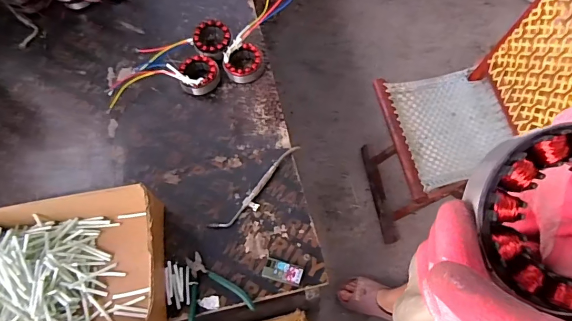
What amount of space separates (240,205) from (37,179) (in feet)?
1.372

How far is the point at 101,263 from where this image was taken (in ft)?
2.301

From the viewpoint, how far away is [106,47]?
3.199 ft

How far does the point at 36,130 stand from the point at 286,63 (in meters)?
0.971

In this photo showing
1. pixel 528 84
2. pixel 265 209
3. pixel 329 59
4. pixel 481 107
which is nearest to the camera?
pixel 265 209

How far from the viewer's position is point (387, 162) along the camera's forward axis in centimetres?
132.0

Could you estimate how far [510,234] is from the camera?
0.174m

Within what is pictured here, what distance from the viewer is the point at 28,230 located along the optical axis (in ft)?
2.299

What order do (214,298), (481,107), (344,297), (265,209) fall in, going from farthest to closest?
(344,297) > (481,107) > (265,209) > (214,298)

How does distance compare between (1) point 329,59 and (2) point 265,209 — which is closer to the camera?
(2) point 265,209

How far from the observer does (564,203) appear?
0.661 ft

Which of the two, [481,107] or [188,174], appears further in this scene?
[481,107]

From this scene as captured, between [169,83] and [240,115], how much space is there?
194mm

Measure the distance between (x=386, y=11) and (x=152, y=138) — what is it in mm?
1245

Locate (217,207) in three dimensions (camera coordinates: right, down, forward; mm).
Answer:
(-128, 91, 747)

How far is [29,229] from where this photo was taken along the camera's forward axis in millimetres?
706

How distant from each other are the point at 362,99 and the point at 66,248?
3.803 ft

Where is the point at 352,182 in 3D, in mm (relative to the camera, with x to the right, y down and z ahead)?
(231, 78, 1356)

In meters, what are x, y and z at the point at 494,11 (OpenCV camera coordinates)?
(0.857, -0.605, 1.633)

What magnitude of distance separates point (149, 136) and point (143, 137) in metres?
0.011

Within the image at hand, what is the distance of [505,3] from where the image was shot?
165.2 centimetres

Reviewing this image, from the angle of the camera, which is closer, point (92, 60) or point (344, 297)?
point (92, 60)

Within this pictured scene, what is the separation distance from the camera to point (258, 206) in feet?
2.420
